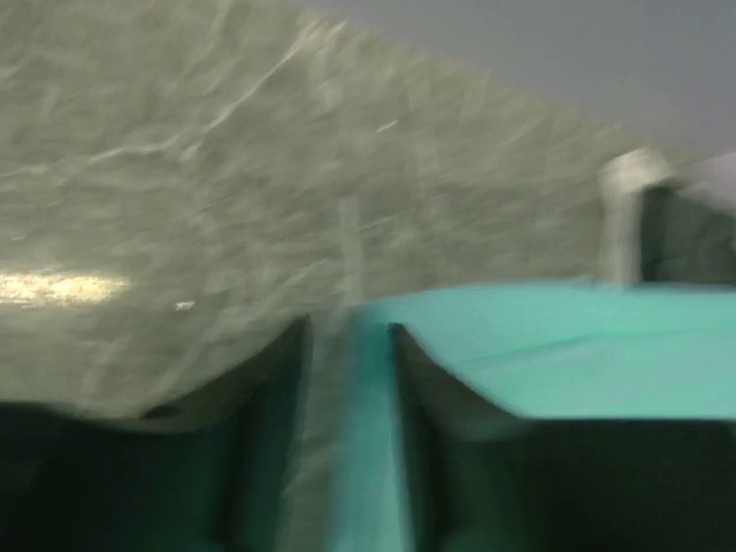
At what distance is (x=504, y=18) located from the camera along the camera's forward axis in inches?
16.69

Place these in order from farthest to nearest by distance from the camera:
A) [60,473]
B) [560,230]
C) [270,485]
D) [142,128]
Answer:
1. [560,230]
2. [142,128]
3. [270,485]
4. [60,473]

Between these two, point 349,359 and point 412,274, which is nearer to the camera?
point 349,359

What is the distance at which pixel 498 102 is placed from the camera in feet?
1.696

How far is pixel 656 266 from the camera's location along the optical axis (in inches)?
22.49

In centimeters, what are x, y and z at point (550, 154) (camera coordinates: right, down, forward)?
(22.8, -15.4, 55.5)

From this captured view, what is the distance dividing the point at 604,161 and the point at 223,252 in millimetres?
522

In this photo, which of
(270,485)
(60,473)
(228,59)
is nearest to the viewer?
(60,473)

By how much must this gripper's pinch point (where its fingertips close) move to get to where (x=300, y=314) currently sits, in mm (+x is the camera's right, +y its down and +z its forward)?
(-50, 13, 238)

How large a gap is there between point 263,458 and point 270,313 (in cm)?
28.8

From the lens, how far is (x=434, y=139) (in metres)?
0.468

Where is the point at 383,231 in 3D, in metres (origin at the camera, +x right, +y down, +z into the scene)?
(0.016, -0.045, 0.432)

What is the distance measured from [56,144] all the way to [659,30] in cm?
53.8

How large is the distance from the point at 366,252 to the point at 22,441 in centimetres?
39.1

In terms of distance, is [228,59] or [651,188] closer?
[228,59]

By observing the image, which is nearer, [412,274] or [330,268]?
[330,268]

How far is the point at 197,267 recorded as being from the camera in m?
0.349

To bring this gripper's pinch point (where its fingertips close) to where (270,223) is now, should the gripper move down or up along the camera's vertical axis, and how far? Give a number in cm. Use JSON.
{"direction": "up", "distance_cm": 6.4}

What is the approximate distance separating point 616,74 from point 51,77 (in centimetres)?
55.4

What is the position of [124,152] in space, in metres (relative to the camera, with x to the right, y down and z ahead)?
(-0.178, -0.093, 0.329)

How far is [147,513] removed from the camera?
52mm

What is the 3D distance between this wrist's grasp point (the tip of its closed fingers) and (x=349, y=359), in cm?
26.6

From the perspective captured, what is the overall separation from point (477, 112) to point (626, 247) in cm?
27.7

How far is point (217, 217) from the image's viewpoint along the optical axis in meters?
0.358

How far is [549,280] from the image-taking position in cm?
54.1

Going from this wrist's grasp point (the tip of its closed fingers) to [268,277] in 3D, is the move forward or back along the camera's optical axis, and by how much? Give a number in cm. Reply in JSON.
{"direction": "forward", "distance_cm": 22.6}

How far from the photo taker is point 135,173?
0.331 meters
